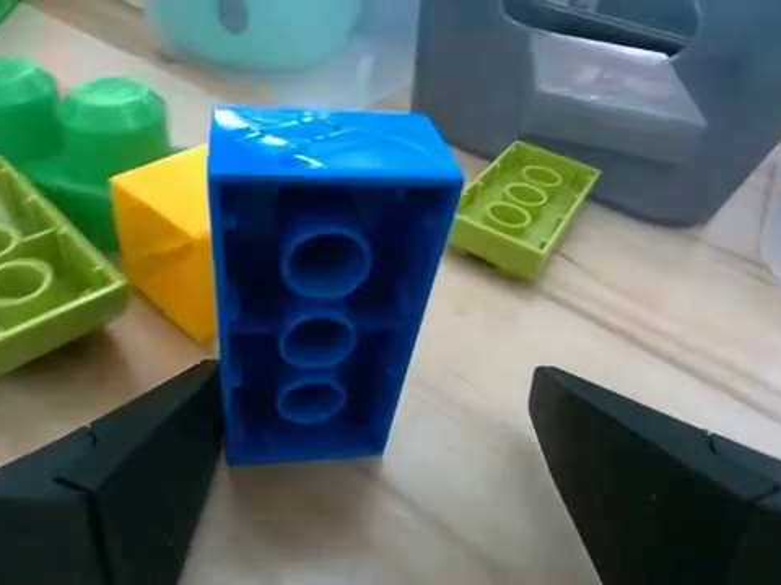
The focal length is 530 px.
To place the yellow brick near [161, 216] at the grey bin near [676, 121], which direction across the image would it travel, left or right?
right
If the grey bin near [676, 121] were slid to the yellow brick near [161, 216], which way would it move in the image, down or up?
down
Measured from the camera, is the grey bin near [676, 121] farther or closer than the yellow brick near [161, 216]?
farther
